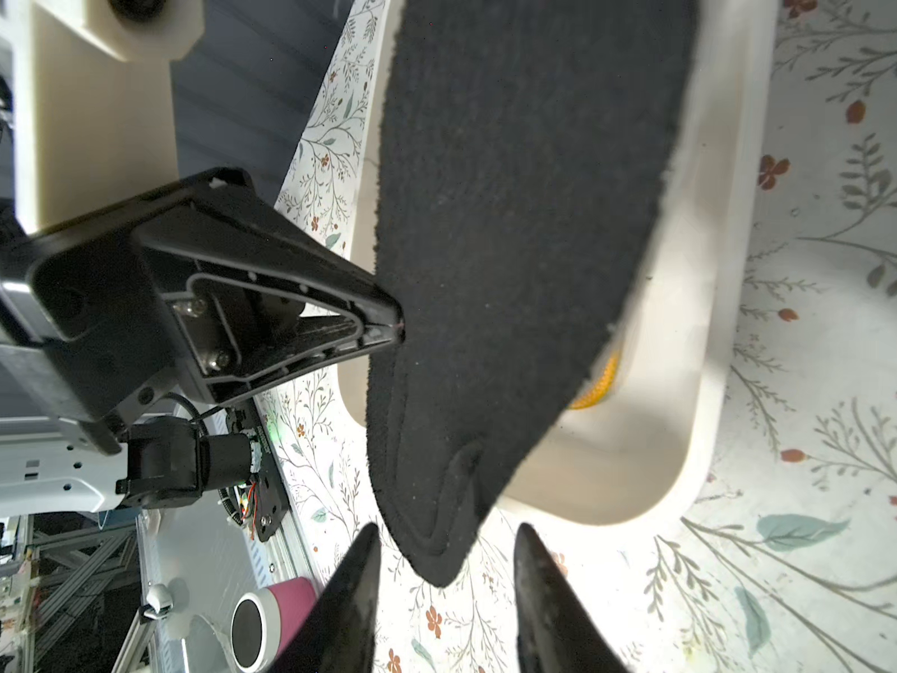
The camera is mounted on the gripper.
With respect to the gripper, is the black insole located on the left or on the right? Right
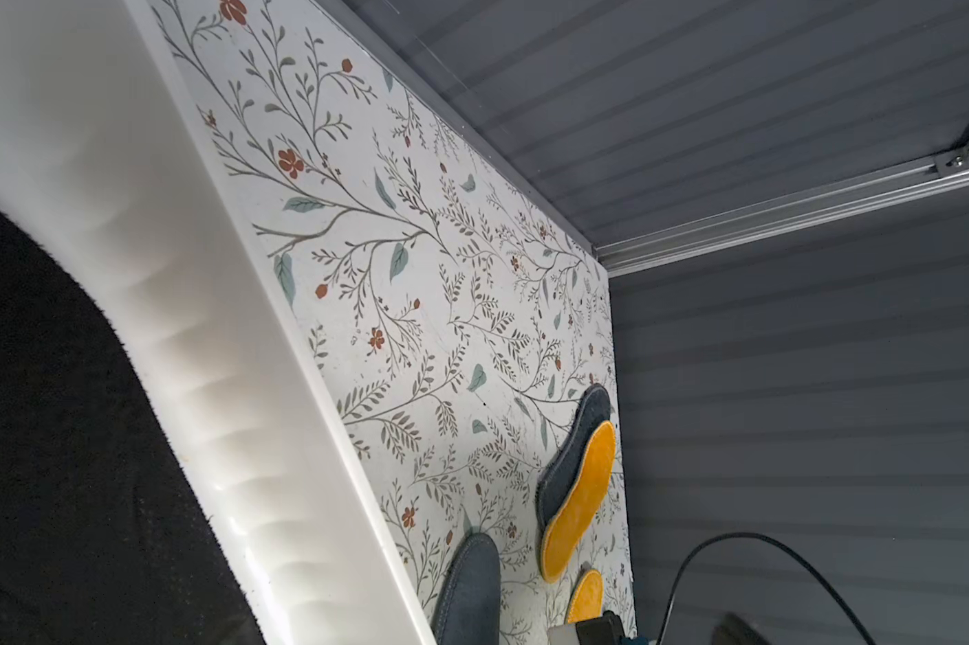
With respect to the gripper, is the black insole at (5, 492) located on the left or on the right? Left
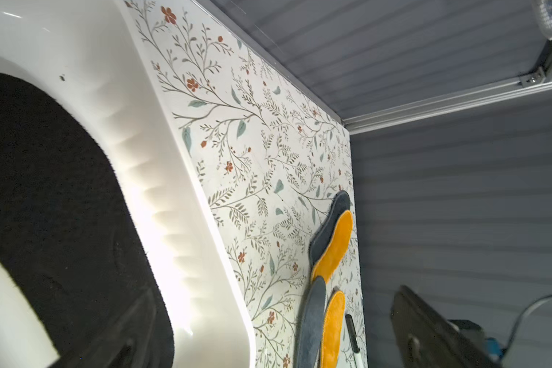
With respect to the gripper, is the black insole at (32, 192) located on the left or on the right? Left
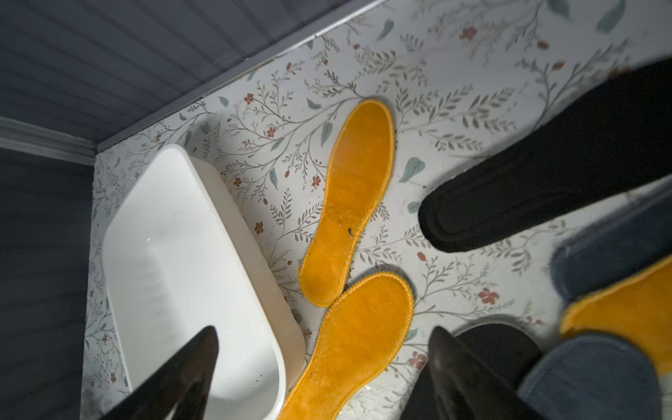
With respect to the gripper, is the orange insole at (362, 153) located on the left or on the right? Right
